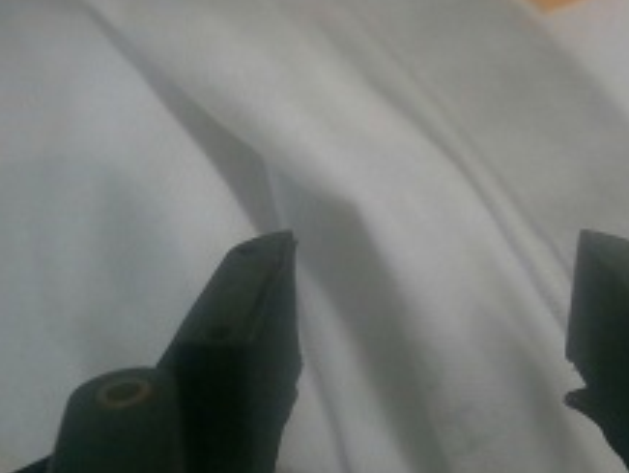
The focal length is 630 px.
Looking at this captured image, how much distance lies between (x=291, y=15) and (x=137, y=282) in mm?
67

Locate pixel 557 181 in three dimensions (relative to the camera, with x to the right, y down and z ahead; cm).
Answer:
(4.8, -1.1, 12.0)

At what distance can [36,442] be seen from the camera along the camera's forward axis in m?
0.117

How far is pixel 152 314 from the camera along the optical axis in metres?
0.123

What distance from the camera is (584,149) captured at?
0.122m

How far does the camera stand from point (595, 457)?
94 mm

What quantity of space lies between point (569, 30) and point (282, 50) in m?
0.070

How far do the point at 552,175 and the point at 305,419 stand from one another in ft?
0.216

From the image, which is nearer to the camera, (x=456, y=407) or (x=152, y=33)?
(x=456, y=407)

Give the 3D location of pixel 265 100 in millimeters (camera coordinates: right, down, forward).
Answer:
(-10, -27, 129)

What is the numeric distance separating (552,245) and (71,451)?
88 mm

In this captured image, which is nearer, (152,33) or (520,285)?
(520,285)

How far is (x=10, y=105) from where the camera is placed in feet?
0.496

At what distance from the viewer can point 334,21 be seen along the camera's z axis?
142 millimetres

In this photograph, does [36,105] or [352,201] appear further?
[36,105]

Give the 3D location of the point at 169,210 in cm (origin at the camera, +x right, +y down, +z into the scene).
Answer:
(-2.9, -0.5, 13.3)

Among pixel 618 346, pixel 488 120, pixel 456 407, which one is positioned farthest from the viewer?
pixel 488 120

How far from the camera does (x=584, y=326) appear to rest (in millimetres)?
87

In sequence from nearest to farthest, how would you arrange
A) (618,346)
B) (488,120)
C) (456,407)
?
1. (618,346)
2. (456,407)
3. (488,120)

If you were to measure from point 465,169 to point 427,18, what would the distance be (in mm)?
42

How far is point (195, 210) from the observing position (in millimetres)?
133

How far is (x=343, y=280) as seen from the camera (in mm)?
116
